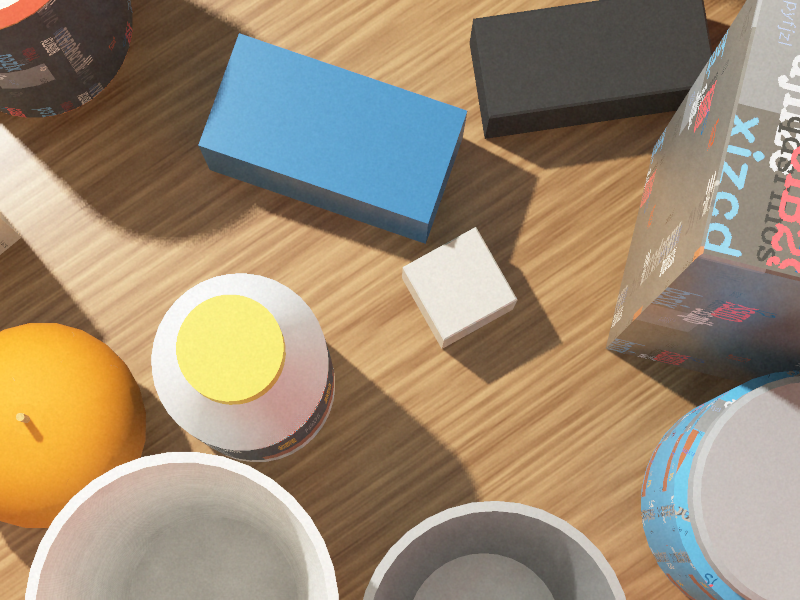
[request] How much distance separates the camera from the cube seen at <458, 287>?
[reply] roughly 26.6 inches
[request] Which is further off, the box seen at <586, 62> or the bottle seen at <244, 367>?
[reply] the box
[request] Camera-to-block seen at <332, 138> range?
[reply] roughly 26.2 inches
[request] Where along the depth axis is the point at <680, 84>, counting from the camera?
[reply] roughly 26.7 inches
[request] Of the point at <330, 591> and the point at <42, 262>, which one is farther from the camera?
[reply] the point at <42, 262>
